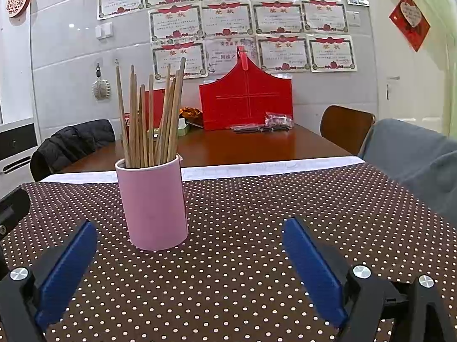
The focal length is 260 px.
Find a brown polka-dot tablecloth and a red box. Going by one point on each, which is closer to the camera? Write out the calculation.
Brown polka-dot tablecloth: pixel (210, 302), depth ≈ 20.8 cm
Red box: pixel (246, 101), depth ≈ 108.0 cm
Compare the depths: 20.8 < 108.0
Answer: brown polka-dot tablecloth
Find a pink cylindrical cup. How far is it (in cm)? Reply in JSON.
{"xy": [153, 202], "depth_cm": 28.6}
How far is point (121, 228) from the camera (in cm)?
35.7
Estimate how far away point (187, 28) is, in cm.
121.7
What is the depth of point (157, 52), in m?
1.265
